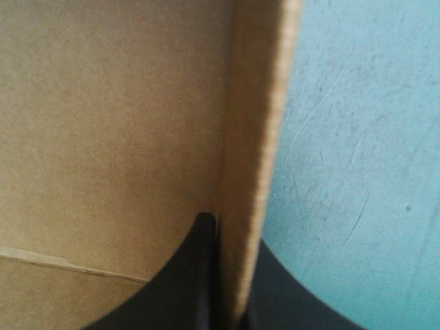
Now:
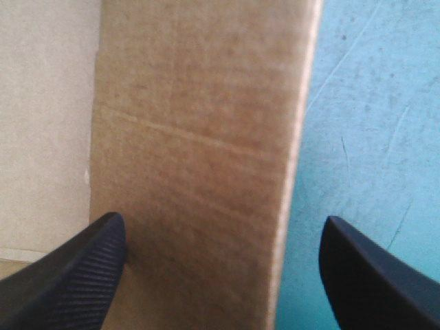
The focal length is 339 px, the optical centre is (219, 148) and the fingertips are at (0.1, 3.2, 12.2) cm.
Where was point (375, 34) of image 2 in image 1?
[341, 88]
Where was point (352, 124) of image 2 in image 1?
[327, 143]
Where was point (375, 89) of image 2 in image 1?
[342, 122]
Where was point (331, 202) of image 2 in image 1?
[314, 195]
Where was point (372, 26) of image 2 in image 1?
[338, 83]
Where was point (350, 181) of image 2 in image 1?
[327, 181]
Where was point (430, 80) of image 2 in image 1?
[378, 117]
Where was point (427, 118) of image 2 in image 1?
[377, 141]
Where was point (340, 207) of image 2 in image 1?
[320, 198]
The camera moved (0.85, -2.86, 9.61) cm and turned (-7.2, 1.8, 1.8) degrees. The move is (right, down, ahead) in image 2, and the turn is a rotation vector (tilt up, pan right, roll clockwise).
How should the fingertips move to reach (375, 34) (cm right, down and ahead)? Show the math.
In image 1: (341, 88)
Lens distortion: small
Corrected for the turn = (341, 88) rotated by (7.2, -1.8, -1.8) degrees = (330, 40)
Disparity in x = 330 − 375 = -45 px
Pixels from centre = 330 − 219 = 111 px
Depth = (focal length × move right − pixels from centre × move ahead) ÷ disparity = (339 × 0.85 − 111 × 9.61) ÷ (-45) = (288.15 − 1066.71) ÷ (-45) = -778.56 ÷ (-45) = 17.3 cm
Right of the camera = (x − centre x) × depth ÷ focal length = (375 − 219) × 17.3 ÷ 339 = 8.0 cm
Down from the camera = (y − centre y) × depth ÷ focal length = (34 − 148) × 17.3 ÷ 339 = -5.8 cm
From the fingertips = (right, down, depth) − fingertips = (8.0, -5.8, 17.3) − (0.1, 3.2, 12.2) = (7.9, -9.0, 5.1) cm
Between the fingers? no
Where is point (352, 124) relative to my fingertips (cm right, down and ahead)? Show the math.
In image 1: (327, 143)
Lens distortion: small
Corrected for the turn = (327, 143) rotated by (7.2, -1.8, -1.8) degrees = (316, 97)
Disparity in x = 316 − 352 = -36 px
Pixels from centre = 316 − 219 = 97 px
Depth = (focal length × move right − pixels from centre × move ahead) ÷ disparity = (339 × 0.85 − 97 × 9.61) ÷ (-36) = (288.15 − 932.17) ÷ (-36) = -644.02 ÷ (-36) = 17.9 cm
Right of the camera = (x − centre x) × depth ÷ focal length = (352 − 219) × 17.9 ÷ 339 = 7.0 cm
Down from the camera = (y − centre y) × depth ÷ focal length = (124 − 148) × 17.9 ÷ 339 = -1.3 cm
From the fingertips = (right, down, depth) − fingertips = (7.0, -1.3, 17.9) − (0.1, 3.2, 12.2) = (6.9, -4.5, 5.7) cm
Between the fingers? no
